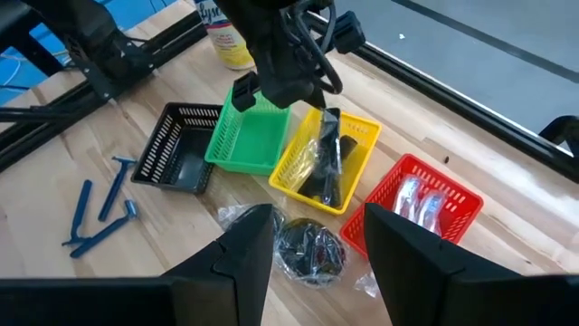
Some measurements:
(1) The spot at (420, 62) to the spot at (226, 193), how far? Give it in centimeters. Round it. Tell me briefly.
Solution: The Euclidean distance from the spot at (420, 62) to the spot at (226, 193) measures 156 centimetres.
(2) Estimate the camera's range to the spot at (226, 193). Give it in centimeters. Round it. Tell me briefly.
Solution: Along the camera's viewing axis, the spot at (226, 193) is 47 centimetres out.
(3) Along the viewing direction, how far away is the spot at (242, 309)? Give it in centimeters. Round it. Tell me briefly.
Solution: In this image, the depth of the spot at (242, 309) is roughly 6 centimetres.
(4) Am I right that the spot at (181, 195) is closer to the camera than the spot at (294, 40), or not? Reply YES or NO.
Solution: NO
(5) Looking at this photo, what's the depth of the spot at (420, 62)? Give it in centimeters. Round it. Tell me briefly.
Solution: The spot at (420, 62) has a depth from the camera of 165 centimetres.
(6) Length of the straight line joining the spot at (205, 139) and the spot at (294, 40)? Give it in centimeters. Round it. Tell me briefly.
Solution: The straight-line distance between the spot at (205, 139) and the spot at (294, 40) is 29 centimetres.
